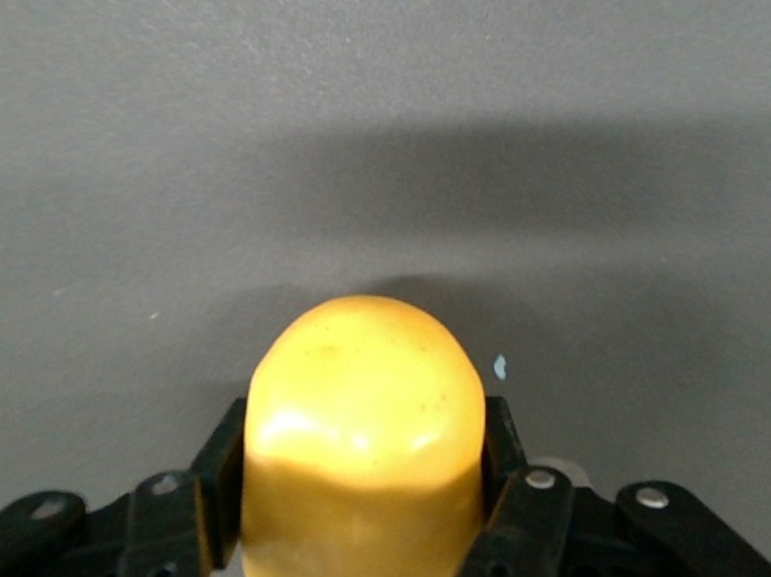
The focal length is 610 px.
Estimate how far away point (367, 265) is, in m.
0.16
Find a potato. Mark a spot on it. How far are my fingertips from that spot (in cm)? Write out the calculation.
Where the fingertips would meet: pixel (371, 453), depth ≈ 16.4 cm
Potato: pixel (362, 421), depth ≈ 11.9 cm
Forward = object depth - fingertip depth = 11.9 - 16.4 = -4.5 cm
Right of the fingertips ≈ 0.1 cm
Down from the fingertips ≈ -2.3 cm
Total distance = √(forward² + right² + down²) = √((-4.5)² + 0.1² + (-2.3)²) = 5.1 cm
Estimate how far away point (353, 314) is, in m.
0.14
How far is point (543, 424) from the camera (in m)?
0.17
